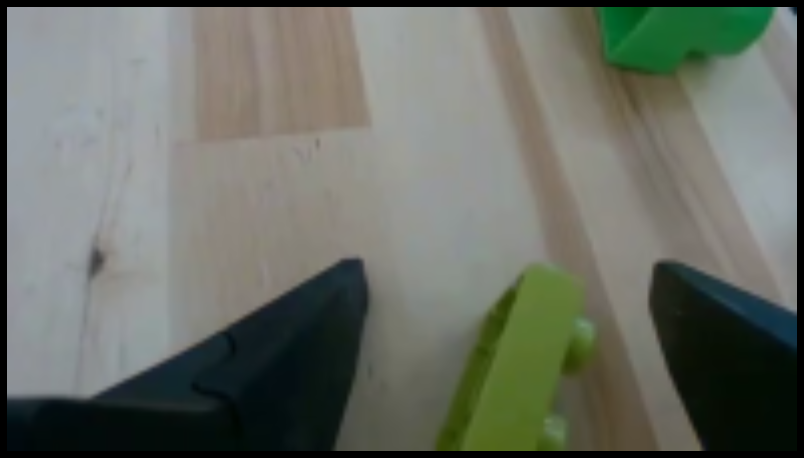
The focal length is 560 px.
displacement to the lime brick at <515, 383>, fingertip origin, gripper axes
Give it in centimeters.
0.2 centimetres to the left, 0.3 centimetres down and 2.5 centimetres back
